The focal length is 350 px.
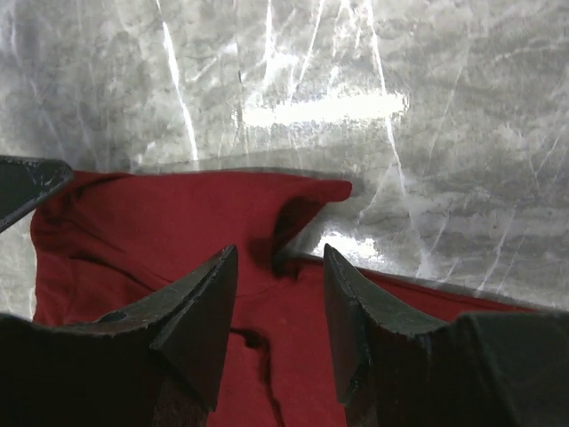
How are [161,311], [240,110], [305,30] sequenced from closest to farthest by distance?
[161,311] < [305,30] < [240,110]

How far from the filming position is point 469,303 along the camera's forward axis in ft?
0.504

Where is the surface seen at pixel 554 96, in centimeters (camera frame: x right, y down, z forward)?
(9.4, -4.1, 12.3)

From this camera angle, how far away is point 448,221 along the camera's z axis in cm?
15.0

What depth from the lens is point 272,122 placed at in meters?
0.174

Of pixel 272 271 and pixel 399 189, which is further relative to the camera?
pixel 272 271

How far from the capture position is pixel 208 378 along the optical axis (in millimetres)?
102

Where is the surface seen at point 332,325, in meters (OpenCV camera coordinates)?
(0.013, 0.037, 0.113)

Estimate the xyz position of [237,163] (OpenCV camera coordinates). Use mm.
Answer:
(-29, -26, 190)

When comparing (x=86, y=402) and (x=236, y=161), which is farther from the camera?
(x=236, y=161)

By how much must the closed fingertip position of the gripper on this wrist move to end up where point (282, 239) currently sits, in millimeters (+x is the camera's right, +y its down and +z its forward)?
(0, -4, 32)

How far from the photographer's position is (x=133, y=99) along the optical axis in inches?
8.24

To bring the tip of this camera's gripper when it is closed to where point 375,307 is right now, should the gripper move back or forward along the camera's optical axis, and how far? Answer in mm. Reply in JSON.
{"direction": "back", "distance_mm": 66}

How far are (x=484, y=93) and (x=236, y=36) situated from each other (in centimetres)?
11.5

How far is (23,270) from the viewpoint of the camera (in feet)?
1.068

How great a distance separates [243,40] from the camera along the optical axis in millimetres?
169

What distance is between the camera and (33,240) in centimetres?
27.0

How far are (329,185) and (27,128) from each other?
24.8 cm

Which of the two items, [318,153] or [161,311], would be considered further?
[318,153]

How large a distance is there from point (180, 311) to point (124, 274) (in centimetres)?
19.9

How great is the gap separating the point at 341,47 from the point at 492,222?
9.7cm

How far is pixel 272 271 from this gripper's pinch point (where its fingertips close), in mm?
36

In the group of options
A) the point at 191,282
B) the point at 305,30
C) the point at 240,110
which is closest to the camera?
the point at 191,282

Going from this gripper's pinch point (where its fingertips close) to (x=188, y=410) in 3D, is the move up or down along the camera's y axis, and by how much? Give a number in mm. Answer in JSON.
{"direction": "down", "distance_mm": 30}

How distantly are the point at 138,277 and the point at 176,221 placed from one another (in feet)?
0.253

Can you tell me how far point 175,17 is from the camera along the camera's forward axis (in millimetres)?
181

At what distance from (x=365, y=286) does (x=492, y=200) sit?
0.079 meters
